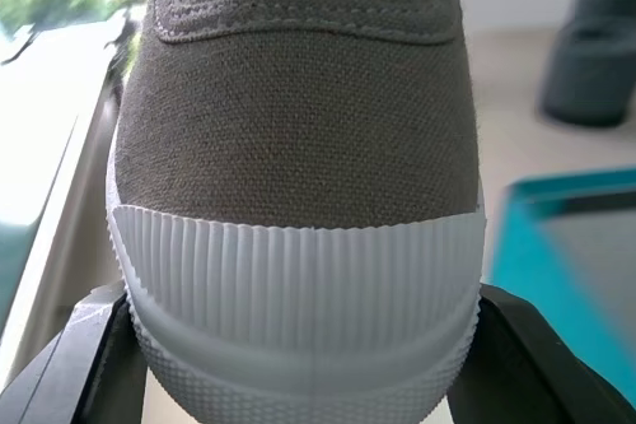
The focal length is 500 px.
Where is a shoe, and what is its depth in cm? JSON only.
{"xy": [295, 213], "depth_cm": 6.4}
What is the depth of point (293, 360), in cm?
6.4
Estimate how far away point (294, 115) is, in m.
0.06
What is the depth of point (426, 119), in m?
0.07
